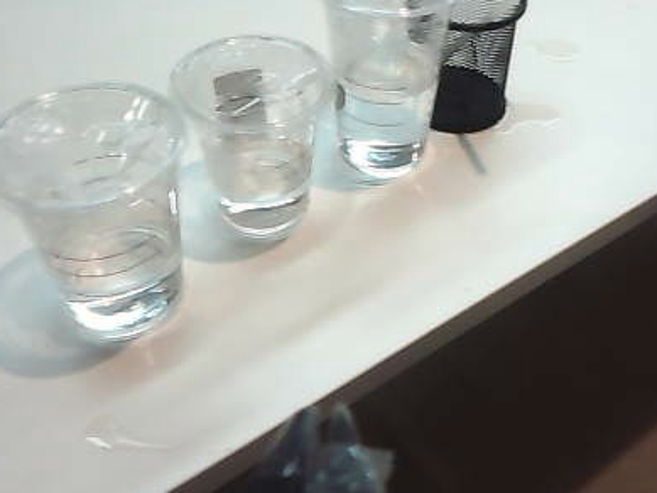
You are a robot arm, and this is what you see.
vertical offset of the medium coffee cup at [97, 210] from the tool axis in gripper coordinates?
down: 4.9 inches
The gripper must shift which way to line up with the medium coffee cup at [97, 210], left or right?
left
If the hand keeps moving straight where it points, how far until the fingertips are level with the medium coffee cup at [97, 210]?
9.0 inches
